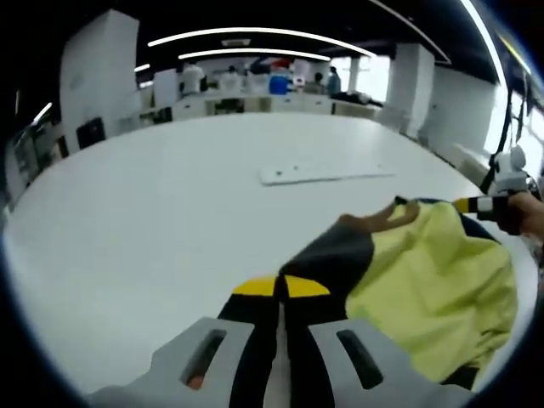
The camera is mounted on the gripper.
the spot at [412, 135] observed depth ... 272 cm.
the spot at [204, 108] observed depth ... 171 cm.
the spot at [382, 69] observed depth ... 332 cm.
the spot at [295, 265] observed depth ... 13 cm.
